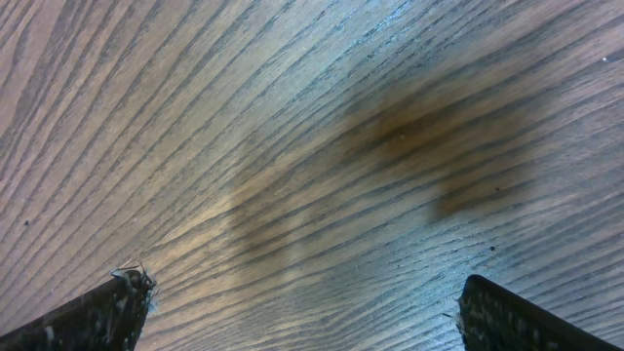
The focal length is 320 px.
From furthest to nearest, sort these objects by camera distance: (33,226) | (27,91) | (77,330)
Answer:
(33,226), (27,91), (77,330)

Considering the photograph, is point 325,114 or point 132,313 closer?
point 132,313

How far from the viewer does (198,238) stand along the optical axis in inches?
6.13

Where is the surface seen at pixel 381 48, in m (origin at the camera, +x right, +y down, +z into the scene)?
(0.025, -0.044, 0.111)

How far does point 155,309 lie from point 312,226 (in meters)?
0.112

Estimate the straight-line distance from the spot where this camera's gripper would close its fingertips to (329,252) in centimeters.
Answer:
4.4

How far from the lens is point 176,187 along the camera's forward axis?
0.151 metres

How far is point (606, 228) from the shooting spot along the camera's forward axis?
10.7cm

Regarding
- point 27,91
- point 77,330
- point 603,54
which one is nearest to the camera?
point 77,330

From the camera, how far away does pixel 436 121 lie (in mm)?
112

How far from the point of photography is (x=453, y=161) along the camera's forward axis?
0.114m

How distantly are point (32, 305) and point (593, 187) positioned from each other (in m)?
0.310

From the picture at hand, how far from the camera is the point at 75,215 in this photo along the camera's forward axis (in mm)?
175

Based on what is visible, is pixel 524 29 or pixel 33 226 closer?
pixel 524 29

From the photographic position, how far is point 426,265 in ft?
0.419

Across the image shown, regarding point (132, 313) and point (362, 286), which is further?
point (362, 286)

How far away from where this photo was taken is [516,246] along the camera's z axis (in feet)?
0.382

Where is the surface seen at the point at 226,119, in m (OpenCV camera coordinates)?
(-0.035, -0.023, 0.134)

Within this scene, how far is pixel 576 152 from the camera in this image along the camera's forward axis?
0.338 ft

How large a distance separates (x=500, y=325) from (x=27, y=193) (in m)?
0.236

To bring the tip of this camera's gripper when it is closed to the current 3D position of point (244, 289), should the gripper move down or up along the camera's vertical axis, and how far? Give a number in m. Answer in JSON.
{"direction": "down", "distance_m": 0.022}

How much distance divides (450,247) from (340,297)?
2.10 inches

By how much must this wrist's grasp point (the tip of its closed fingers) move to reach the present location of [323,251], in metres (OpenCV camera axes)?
(0.006, -0.001, 0.044)

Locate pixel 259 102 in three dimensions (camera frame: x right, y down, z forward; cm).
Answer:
(-2.0, -2.9, 12.8)

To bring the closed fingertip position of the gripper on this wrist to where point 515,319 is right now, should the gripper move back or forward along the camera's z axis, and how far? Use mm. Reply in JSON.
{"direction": "back", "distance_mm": 24}

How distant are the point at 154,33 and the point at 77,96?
5.6 cm
